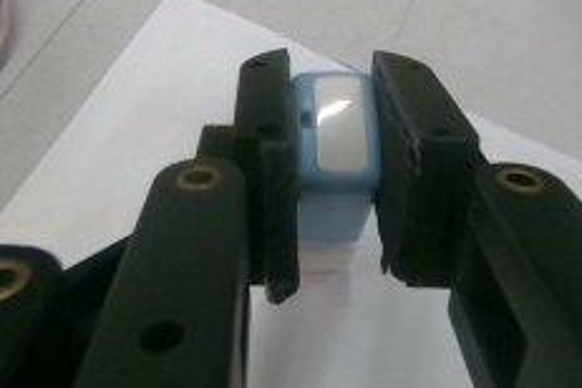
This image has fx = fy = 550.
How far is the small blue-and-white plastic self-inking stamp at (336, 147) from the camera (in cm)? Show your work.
Physical size: about 3.6 cm
Endpoints: (334, 71), (340, 242)
Size in the image = sqrt((340 - 334)^2 + (242 - 71)^2) = 171 px
Depth = focal length * physical size / size in the image = 550 * 3.6 / 171 = 11.6 cm
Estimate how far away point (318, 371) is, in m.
0.126
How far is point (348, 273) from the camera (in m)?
0.137
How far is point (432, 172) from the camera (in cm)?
8.5
